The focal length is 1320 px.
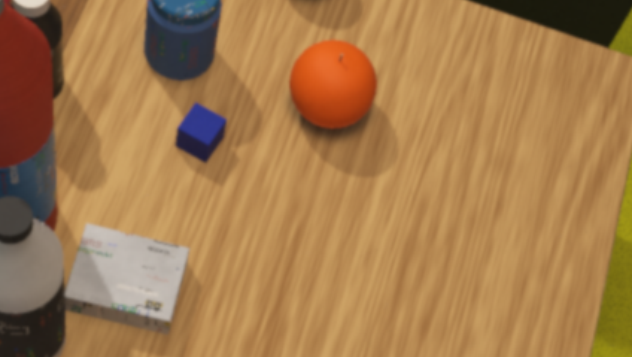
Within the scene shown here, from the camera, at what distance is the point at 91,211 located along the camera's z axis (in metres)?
1.142

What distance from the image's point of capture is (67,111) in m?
1.187

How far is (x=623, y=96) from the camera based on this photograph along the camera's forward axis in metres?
1.292

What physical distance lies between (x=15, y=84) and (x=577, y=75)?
23.84 inches

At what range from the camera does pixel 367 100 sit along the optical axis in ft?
3.875

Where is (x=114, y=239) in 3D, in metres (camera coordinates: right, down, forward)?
(-0.168, 0.051, 1.100)

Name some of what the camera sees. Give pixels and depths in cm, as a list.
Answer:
- block (200, 132): 116.0 cm

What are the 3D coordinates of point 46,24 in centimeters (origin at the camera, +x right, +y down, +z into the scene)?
(-22.2, -12.7, 110.2)

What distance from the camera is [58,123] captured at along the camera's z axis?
1180mm

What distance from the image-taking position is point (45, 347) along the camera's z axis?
102.6cm

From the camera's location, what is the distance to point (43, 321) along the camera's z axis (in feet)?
3.226

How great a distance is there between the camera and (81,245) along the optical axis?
43.04 inches
